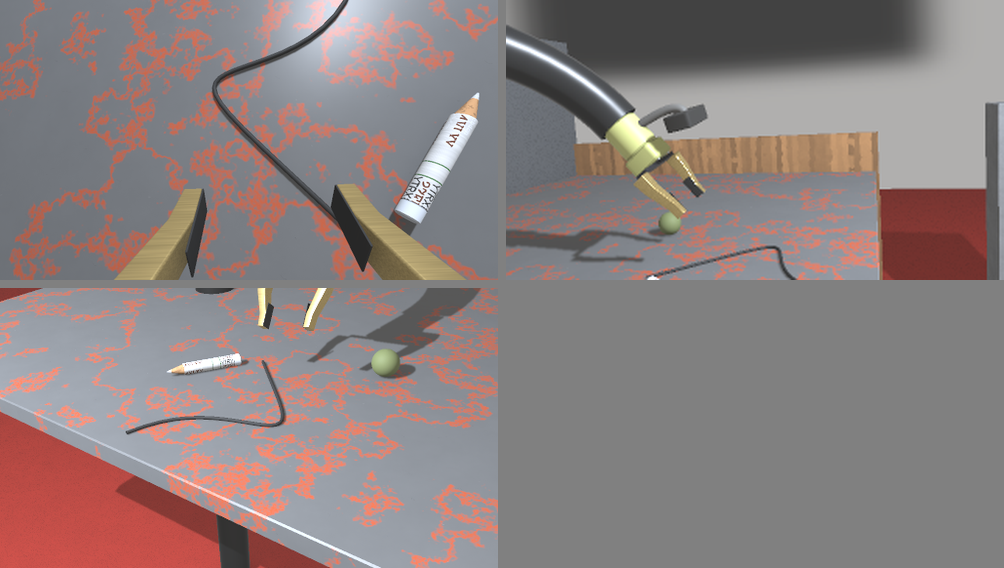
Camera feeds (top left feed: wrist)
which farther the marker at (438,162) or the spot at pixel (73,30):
The spot at pixel (73,30).
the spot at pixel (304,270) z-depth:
7 in.
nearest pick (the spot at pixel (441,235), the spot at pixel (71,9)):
The spot at pixel (441,235).
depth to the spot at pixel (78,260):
9 in.
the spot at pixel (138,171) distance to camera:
9 in.
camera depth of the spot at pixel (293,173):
8 in.
